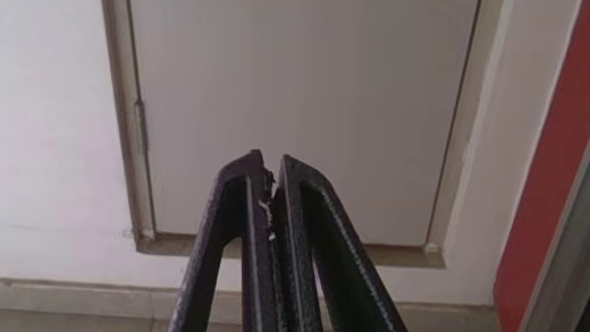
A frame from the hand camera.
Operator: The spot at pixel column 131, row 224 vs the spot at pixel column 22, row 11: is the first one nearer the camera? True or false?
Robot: False
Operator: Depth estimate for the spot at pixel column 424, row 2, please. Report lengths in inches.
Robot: 42.7 inches
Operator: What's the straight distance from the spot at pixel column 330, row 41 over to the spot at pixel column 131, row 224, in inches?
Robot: 19.2 inches
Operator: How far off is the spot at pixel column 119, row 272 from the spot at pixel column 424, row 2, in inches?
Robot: 28.9 inches
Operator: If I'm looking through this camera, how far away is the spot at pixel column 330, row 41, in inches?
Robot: 44.1 inches
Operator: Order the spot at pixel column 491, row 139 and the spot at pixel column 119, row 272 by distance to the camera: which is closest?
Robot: The spot at pixel column 491, row 139
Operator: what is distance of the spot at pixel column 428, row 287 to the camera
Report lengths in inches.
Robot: 54.7 inches
